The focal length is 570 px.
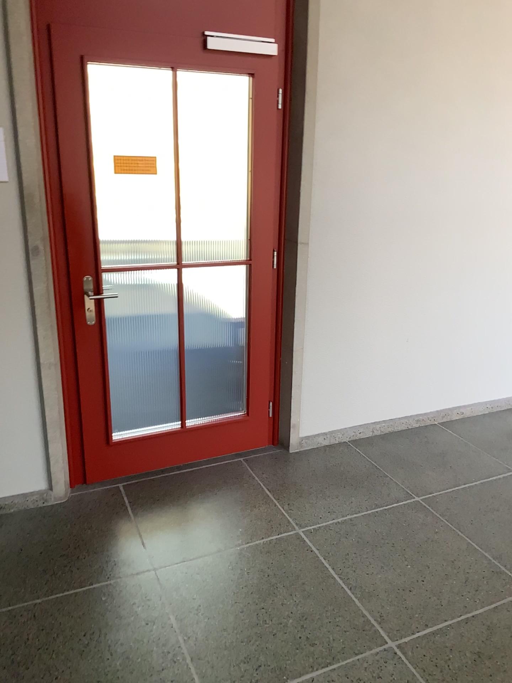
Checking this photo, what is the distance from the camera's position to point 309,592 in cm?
221

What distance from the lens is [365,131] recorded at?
2938mm

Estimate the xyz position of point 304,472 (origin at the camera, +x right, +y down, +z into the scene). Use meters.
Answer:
(0.27, 0.75, 3.08)

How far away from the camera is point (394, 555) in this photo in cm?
244

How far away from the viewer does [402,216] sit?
10.5 ft

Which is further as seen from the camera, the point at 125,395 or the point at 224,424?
the point at 224,424

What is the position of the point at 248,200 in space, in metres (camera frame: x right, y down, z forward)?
(-0.03, -0.67, 2.85)

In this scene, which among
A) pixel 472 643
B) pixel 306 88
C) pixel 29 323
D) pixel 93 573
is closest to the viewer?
pixel 472 643

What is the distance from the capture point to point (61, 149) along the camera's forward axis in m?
2.44

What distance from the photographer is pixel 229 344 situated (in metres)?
3.02

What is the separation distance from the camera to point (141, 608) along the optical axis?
2113 mm

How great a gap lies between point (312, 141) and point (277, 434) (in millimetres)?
1618

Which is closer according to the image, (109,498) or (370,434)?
(109,498)

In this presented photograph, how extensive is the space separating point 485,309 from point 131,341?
2.26 metres

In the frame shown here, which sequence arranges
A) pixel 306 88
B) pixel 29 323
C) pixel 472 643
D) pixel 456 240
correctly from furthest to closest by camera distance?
1. pixel 456 240
2. pixel 306 88
3. pixel 29 323
4. pixel 472 643

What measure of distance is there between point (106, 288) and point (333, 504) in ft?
4.97

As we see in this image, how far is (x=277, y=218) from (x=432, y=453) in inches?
63.3

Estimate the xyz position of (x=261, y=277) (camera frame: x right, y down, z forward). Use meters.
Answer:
(0.03, -0.30, 3.00)

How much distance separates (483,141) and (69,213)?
7.65ft

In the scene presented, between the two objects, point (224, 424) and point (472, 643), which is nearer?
point (472, 643)

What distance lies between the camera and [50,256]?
2.53m

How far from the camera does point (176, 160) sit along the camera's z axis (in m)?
2.62

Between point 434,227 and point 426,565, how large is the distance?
1.87 metres
